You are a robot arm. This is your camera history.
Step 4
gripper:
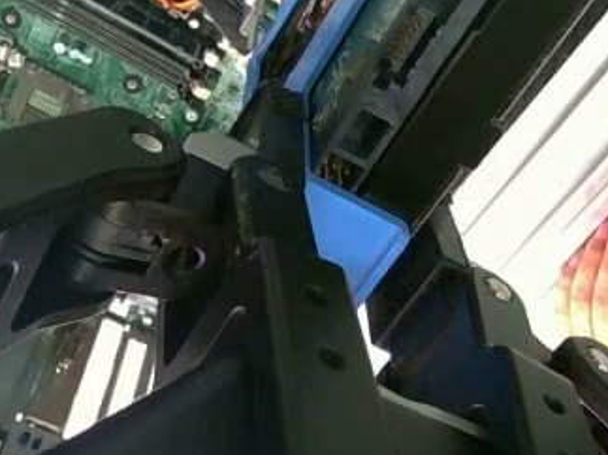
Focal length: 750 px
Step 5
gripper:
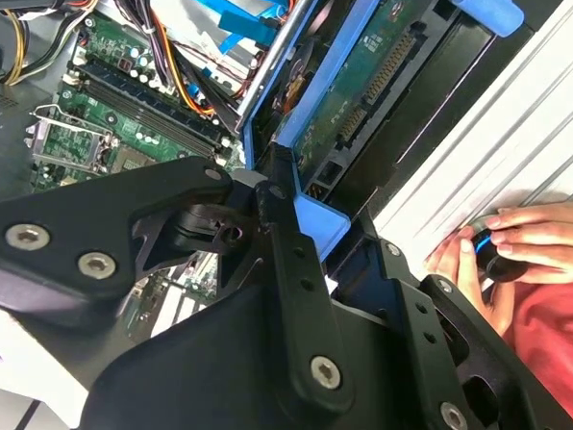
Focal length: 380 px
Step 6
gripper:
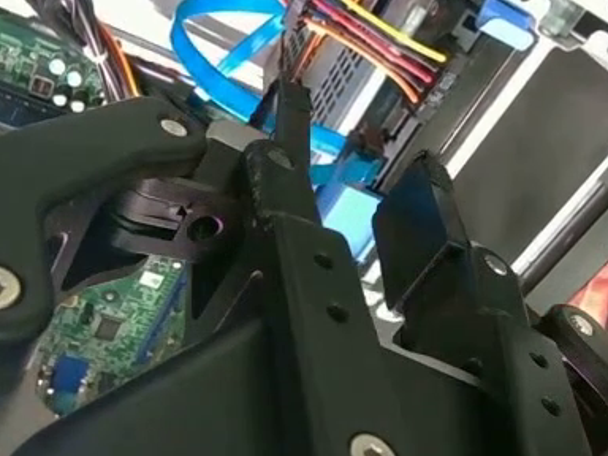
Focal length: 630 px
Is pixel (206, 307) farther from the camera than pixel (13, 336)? Yes
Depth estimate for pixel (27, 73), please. The estimated depth of pixel (27, 73) from the camera is 317 mm.
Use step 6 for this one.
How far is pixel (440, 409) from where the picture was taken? The distance from the camera to pixel (440, 409) is 85 mm.
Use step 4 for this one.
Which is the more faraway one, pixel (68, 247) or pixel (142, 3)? Out of pixel (68, 247) and pixel (142, 3), the one further from the camera is pixel (142, 3).
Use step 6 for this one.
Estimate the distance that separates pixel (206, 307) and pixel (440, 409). The distance from pixel (206, 307) to pixel (440, 409) is 46 mm.
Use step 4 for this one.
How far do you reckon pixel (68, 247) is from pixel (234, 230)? Pixel (68, 247) and pixel (234, 230) are 23 mm apart.
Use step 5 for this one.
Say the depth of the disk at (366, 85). Judging by eye, the disk at (366, 85) is 125 mm from the camera.
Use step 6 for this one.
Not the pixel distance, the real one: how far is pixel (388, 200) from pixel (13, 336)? The Euclidean distance from pixel (388, 200) to pixel (13, 336) measures 106 mm.
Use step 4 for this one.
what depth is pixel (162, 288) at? Relative to the camera, pixel (162, 288) sits at a depth of 109 mm.
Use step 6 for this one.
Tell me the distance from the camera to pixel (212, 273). Relative to the camera, pixel (212, 273) sits at a depth of 115 mm.
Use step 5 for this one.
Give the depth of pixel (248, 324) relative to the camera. Looking through the camera, pixel (248, 324) is about 74 mm away.
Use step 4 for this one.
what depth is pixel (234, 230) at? The camera sees pixel (234, 230) at a depth of 107 mm.
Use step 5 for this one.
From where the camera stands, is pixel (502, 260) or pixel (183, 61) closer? The nearer to the camera, of pixel (502, 260) and pixel (183, 61), is pixel (183, 61).
